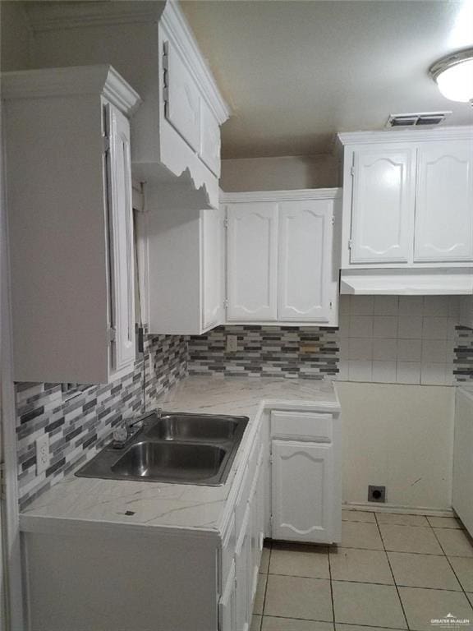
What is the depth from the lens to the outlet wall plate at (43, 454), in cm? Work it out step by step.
Edge pixels: (43, 434), (44, 473)
True size across the view ≈ 12.6 cm
Apparent size = √((44 − 43)² + (473 − 434)²) = 39 px
Focal length ≈ 420 px
Depth = focal length × true size ÷ apparent size = 420 × 12.6 ÷ 39 = 135.7 cm
